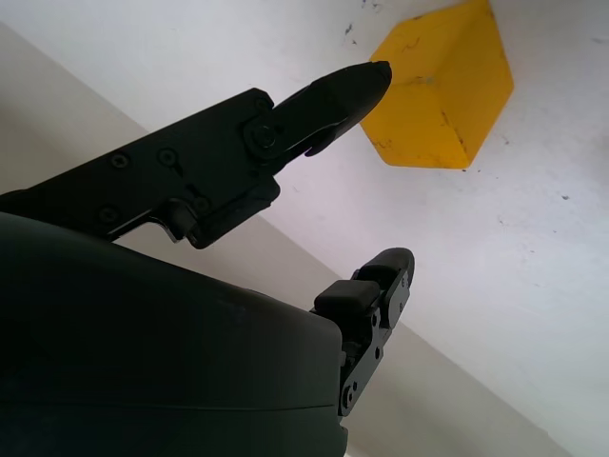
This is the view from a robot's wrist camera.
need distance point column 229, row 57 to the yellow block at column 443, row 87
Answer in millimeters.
Roughly 211 mm.
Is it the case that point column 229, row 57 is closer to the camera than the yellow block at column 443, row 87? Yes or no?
No.
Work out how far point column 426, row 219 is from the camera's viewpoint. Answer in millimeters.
Roughly 331 mm.
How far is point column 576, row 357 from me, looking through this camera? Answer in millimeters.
Roughly 386 mm.
